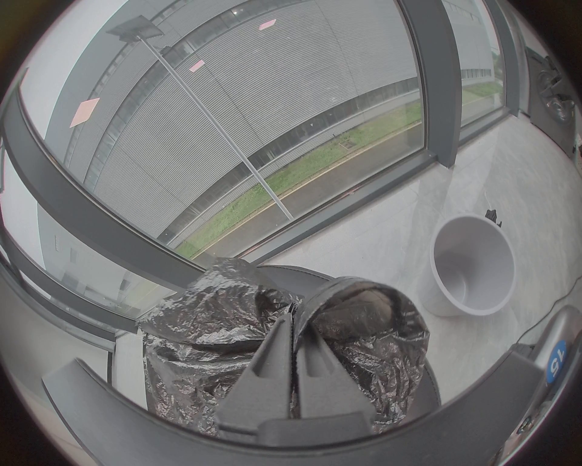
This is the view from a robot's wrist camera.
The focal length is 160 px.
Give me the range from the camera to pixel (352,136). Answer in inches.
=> about 20.1 in
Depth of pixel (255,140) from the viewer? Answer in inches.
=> about 16.7 in
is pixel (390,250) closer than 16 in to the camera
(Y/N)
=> N
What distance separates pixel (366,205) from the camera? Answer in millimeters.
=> about 673 mm
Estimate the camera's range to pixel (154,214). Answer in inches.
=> about 17.3 in
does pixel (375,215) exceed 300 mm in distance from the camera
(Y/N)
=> Y
